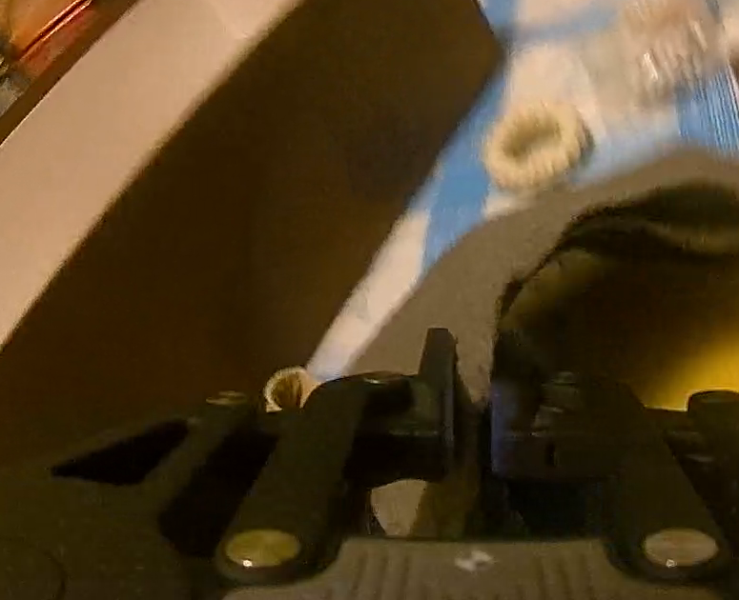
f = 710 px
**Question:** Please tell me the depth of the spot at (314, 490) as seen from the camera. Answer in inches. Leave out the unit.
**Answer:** 3.0

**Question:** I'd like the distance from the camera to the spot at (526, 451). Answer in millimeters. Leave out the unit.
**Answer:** 95

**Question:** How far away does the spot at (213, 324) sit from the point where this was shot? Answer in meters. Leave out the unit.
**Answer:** 0.275

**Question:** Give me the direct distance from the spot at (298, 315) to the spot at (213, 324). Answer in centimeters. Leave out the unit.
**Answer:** 4.3

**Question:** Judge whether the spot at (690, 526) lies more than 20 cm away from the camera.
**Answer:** No

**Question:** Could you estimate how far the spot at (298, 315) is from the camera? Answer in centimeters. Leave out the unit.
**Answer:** 30.4

